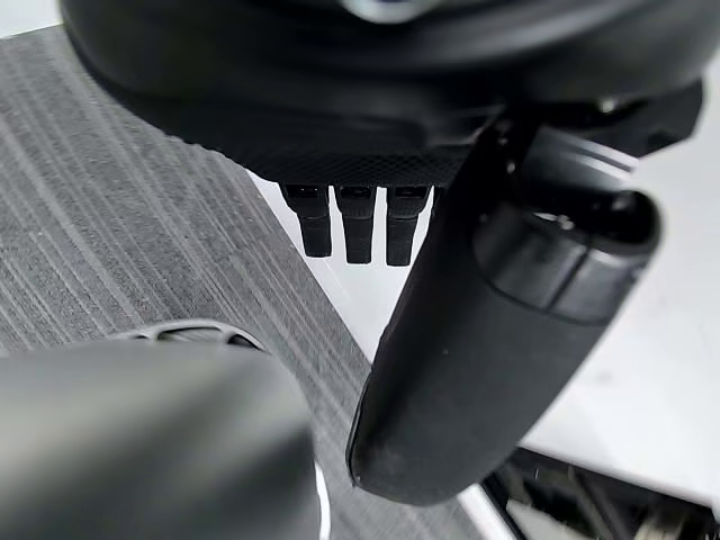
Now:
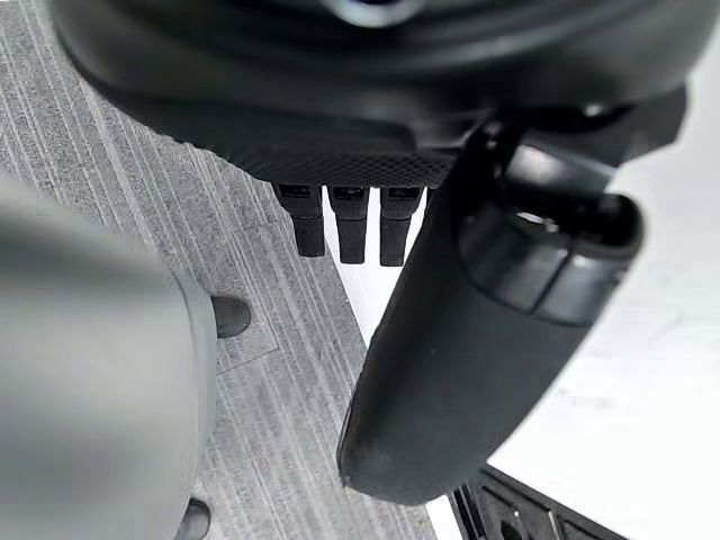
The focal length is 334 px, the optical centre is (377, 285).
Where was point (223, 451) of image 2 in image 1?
hidden
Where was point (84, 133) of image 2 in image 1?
[19, 195]
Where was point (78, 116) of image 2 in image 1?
[7, 178]
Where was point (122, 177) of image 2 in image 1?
[71, 233]
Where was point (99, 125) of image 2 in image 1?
[33, 183]
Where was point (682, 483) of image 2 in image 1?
[681, 432]
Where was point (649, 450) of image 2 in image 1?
[649, 410]
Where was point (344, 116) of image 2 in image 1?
on the gripper
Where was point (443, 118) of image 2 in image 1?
on the gripper
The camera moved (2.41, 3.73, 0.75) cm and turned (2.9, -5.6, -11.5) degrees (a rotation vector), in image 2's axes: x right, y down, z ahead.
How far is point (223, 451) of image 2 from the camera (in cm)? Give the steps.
In image 1: hidden, so can't triangulate
Depth ≈ 54.6 cm
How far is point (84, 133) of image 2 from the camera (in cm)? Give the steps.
In image 1: (19, 195)
Lens distortion: too large to triangulate
Depth ≈ 52.1 cm
